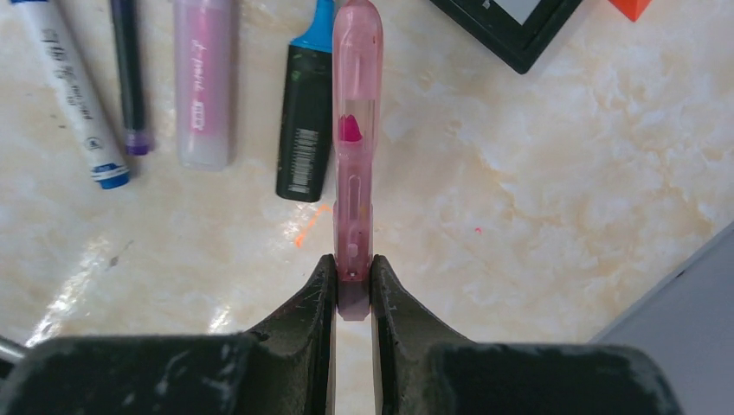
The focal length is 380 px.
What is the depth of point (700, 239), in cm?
24.0
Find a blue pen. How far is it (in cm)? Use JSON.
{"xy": [67, 75], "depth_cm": 16.1}
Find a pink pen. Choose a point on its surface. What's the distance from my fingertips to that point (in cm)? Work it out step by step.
Where the fingertips would meet: at (357, 261), depth ≈ 14.9 cm
Pink pen: at (205, 21), depth ≈ 15.8 cm
Ahead = object depth - fingertip depth = 15.8 - 14.9 = 0.9 cm
Right of the fingertips ≈ -6.5 cm
Down from the fingertips ≈ -10.1 cm
Straight-line distance = sqrt(ahead^2 + right^2 + down^2) = sqrt(0.9^2 + (-6.5)^2 + (-10.1)^2) = 12.0 cm
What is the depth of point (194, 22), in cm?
15.8
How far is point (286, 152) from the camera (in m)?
0.18
